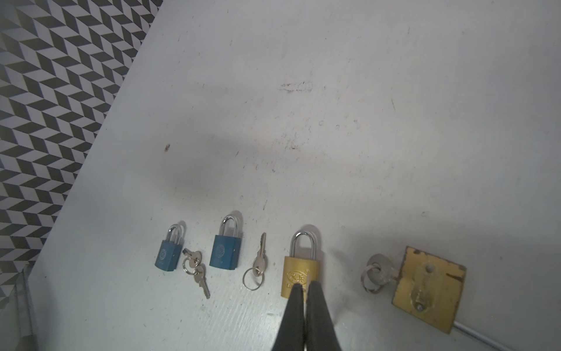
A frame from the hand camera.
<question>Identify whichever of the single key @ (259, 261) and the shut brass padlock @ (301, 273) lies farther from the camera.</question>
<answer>single key</answer>
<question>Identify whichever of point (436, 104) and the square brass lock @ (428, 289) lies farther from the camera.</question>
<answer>point (436, 104)</answer>
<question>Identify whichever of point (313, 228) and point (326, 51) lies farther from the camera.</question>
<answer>point (326, 51)</answer>
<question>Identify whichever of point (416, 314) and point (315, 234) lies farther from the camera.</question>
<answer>point (315, 234)</answer>
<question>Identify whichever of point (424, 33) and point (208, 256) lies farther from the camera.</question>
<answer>point (208, 256)</answer>
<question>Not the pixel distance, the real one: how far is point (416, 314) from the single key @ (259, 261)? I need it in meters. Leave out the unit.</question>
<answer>0.105</answer>
